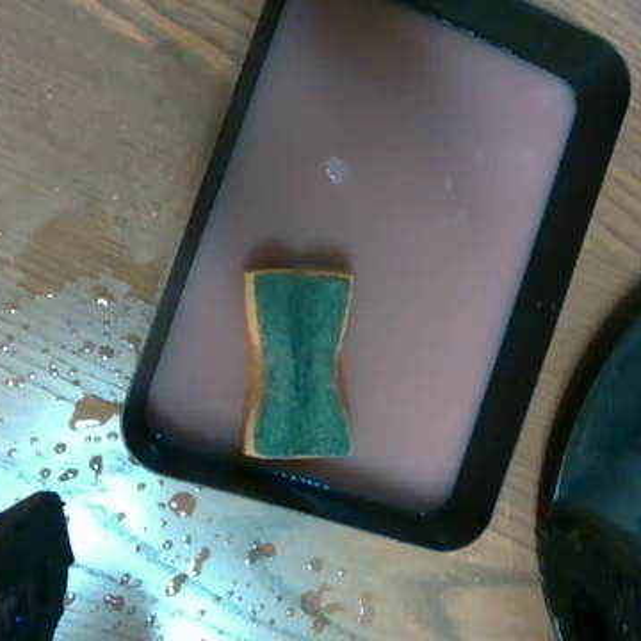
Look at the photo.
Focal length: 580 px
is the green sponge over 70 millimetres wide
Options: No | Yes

No

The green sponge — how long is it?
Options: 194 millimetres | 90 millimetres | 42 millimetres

90 millimetres

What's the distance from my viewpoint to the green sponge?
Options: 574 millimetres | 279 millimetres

279 millimetres

